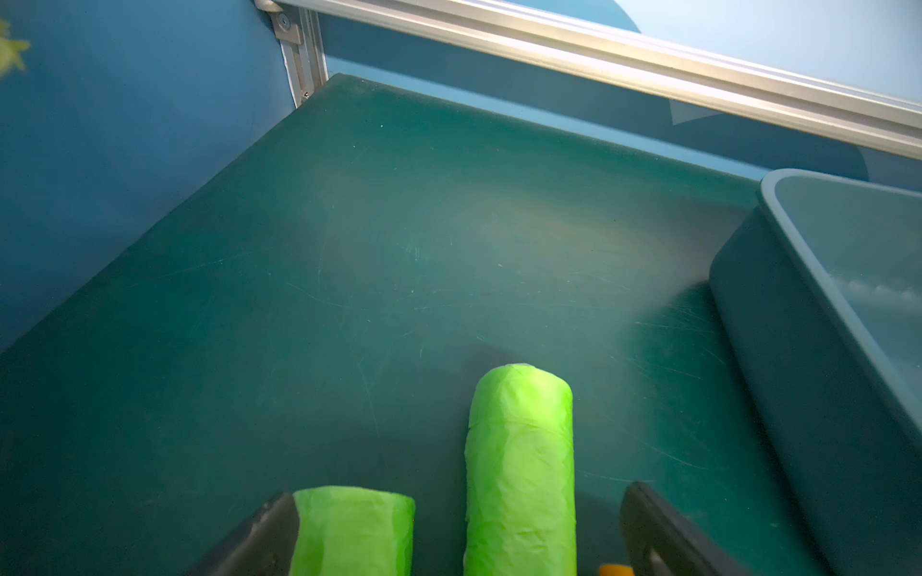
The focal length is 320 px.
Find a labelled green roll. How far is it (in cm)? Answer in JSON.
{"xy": [520, 426], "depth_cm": 12.9}
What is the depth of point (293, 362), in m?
0.17
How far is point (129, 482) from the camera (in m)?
0.13
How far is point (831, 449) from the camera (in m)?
0.14
